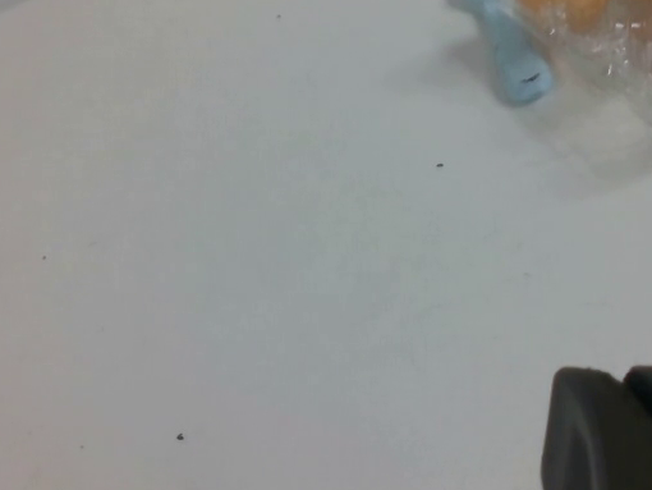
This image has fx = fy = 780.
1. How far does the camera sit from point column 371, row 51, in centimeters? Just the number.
49.3
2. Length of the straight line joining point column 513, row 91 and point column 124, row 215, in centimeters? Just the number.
22.3
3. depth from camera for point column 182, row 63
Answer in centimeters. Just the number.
57.0
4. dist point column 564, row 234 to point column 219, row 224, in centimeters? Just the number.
17.6
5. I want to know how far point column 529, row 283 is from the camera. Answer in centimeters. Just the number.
31.0
